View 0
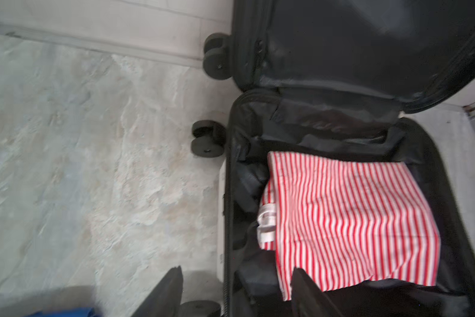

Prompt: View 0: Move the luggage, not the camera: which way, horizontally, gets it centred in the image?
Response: Left

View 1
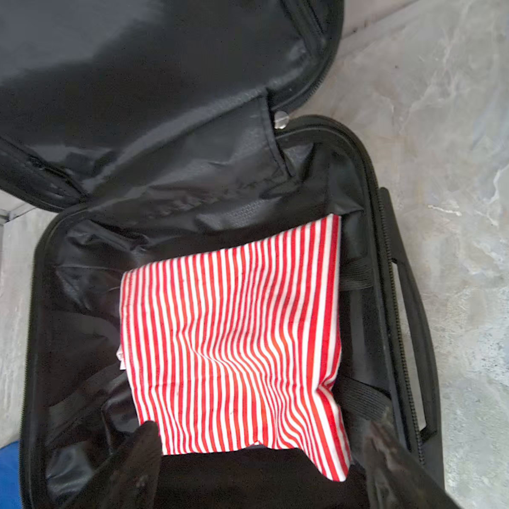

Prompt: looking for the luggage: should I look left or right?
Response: Left

